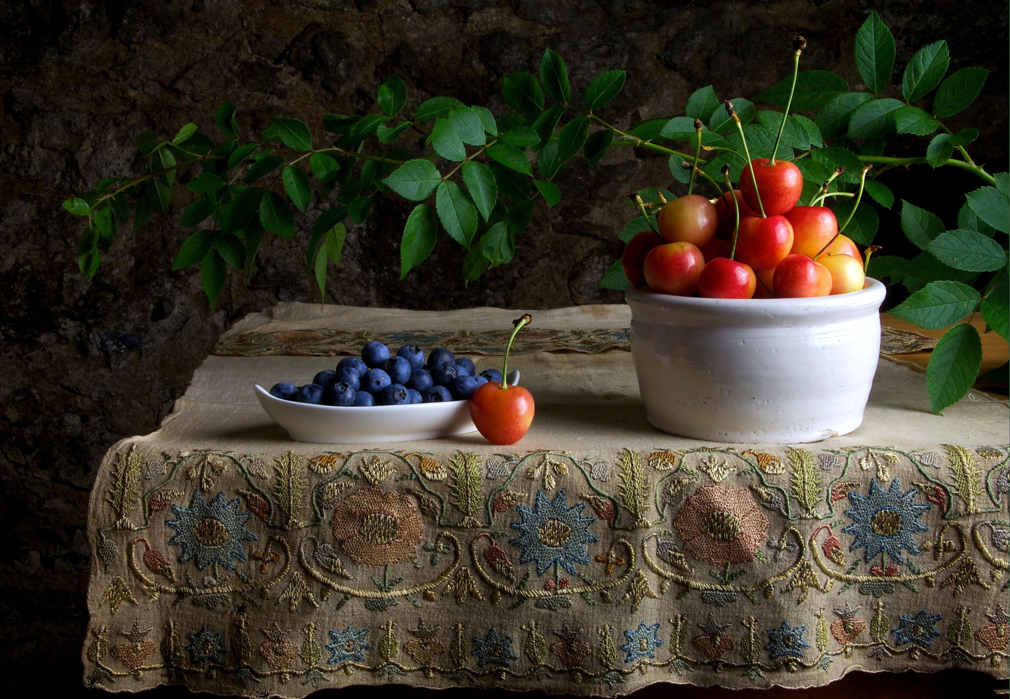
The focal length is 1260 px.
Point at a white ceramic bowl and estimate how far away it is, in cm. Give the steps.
Location: (370, 420)
Edge pixels: (267, 414), (517, 383)
Span in pixels = sqrt((517 - 267)**2 + (414 - 383)**2) = 252 px
Physical span ~ 10.1 cm
Depth = focal length * physical span / span in pixels = 1260 * 10.1 / 252 = 50.5 cm
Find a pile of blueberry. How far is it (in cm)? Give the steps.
Location: (391, 379)
Edge pixels: (270, 389), (500, 371)
Span in pixels = sqrt((500 - 270)**2 + (389 - 371)**2) = 231 px
Physical span ~ 9.5 cm
Depth = focal length * physical span / span in pixels = 1260 * 9.5 / 231 = 51.8 cm
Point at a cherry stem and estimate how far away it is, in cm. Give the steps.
Location: (746, 153)
Edge pixels: (728, 100), (766, 218)
Span in pixels = sqrt((766 - 728)**2 + (218 - 100)**2) = 124 px
Physical span ~ 4.8 cm
Depth = focal length * physical span / span in pixels = 1260 * 4.8 / 124 = 48.8 cm
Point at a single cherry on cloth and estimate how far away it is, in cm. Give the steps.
Location: (503, 404)
Edge pixels: (496, 443), (524, 314)
Span in pixels = sqrt((524 - 496)**2 + (443 - 314)**2) = 132 px
Physical span ~ 5.2 cm
Depth = focal length * physical span / span in pixels = 1260 * 5.2 / 132 = 49.6 cm
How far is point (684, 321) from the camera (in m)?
0.49
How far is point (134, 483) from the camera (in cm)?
48.0
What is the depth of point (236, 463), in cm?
48.1
